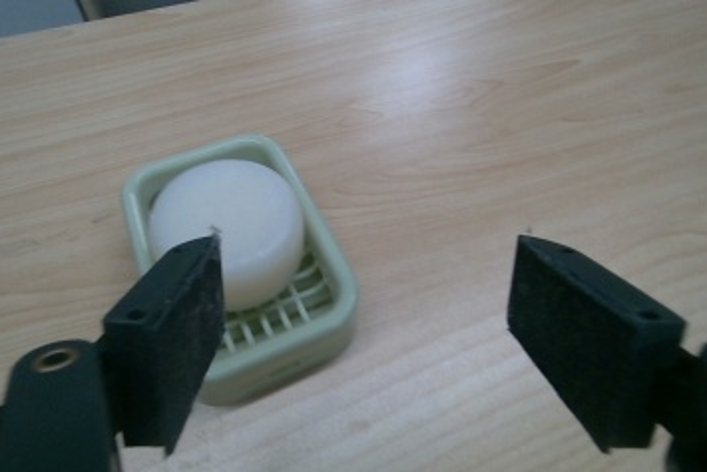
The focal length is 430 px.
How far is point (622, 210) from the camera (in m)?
0.249
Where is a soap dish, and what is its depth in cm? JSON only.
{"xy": [287, 333], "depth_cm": 17.3}
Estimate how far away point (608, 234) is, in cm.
23.9
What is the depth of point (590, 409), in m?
0.075
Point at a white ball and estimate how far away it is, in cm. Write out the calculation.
Position in the image: (232, 200)
Opposite edges: (170, 182), (294, 272)
Span in pixels = √((294 - 170)² + (272 - 182)²) = 153 px
True span ≈ 6.9 cm
Depth = focal length × true span / span in pixels = 430 × 6.9 / 153 = 19.4 cm
